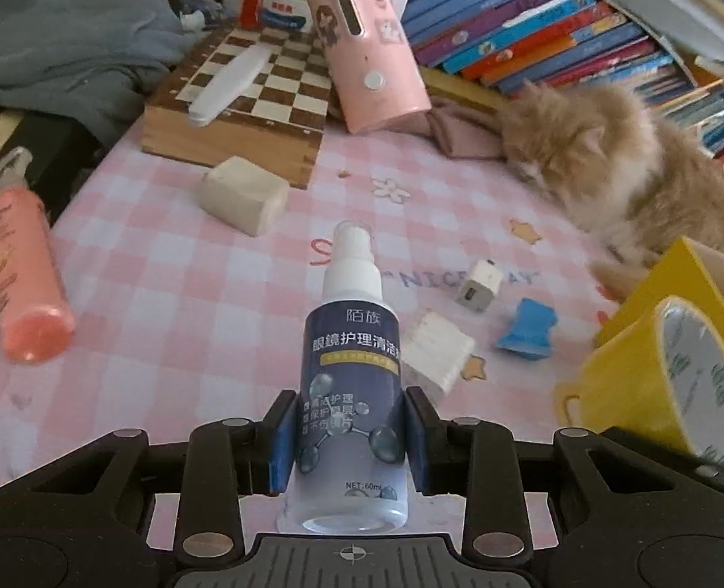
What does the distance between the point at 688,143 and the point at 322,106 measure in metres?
0.461

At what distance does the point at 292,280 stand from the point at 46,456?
0.189 meters

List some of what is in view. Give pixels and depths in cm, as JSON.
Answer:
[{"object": "table", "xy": [168, 314], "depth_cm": 27.4}, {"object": "spray bottle", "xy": [352, 400], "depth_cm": 12.8}]

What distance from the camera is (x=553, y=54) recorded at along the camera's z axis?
584mm

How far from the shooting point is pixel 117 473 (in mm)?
75

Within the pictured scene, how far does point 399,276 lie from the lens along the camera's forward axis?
0.360 meters

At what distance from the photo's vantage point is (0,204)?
234 mm

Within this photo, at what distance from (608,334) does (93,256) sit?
38.4 cm

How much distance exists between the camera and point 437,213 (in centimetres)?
43.5

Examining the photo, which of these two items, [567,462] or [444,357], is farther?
[444,357]

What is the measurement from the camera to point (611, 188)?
1.607 ft

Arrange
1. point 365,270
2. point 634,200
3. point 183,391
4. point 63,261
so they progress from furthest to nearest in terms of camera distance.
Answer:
point 634,200, point 63,261, point 183,391, point 365,270

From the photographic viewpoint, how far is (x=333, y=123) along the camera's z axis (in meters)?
0.492

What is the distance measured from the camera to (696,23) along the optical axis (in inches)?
25.22

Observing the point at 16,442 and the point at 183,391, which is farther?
the point at 183,391

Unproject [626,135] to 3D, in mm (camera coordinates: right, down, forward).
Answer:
(295, -174, 476)

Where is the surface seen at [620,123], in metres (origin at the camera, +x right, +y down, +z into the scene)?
(0.290, -0.189, 0.479)

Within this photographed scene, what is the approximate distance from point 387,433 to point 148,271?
222 mm
